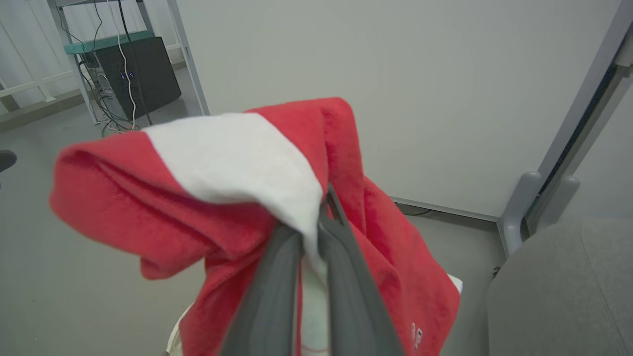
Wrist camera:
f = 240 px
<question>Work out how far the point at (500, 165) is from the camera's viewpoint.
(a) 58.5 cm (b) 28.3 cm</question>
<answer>a</answer>
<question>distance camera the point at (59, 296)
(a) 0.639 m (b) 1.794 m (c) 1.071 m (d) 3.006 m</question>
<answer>a</answer>
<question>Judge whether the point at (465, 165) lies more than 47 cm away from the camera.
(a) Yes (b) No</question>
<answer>a</answer>
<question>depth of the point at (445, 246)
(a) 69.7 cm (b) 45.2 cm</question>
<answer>a</answer>
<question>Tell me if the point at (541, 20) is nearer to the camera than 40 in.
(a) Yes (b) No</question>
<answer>a</answer>
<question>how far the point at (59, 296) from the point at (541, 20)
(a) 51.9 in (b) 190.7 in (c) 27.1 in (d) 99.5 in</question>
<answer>a</answer>
